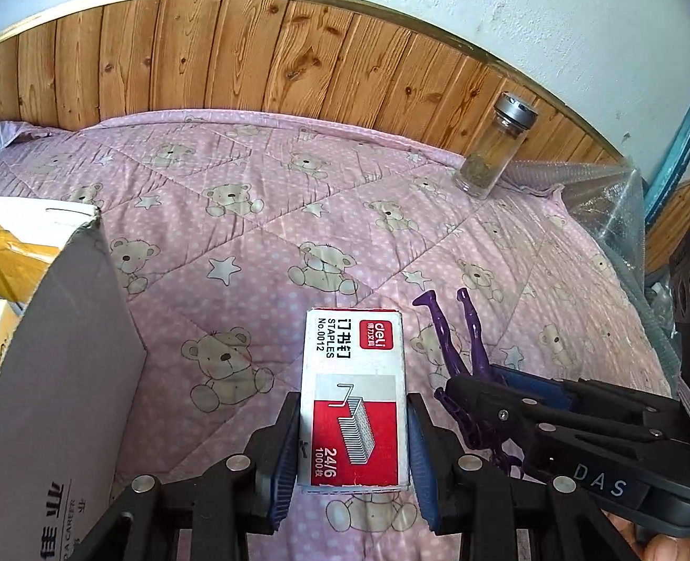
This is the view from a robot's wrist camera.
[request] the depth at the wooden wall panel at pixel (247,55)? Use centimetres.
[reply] The wooden wall panel at pixel (247,55) sits 36.9cm from the camera.
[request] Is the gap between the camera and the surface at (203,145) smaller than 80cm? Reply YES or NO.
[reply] YES
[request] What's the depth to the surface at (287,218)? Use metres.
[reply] The range from the camera to the surface at (287,218) is 0.314m.
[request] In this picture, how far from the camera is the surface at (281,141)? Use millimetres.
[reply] Measured from the camera, the surface at (281,141) is 425mm away.
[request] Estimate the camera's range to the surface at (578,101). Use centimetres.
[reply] The surface at (578,101) lies at roughly 46.8cm from the camera.
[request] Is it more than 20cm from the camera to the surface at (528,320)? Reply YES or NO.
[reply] YES
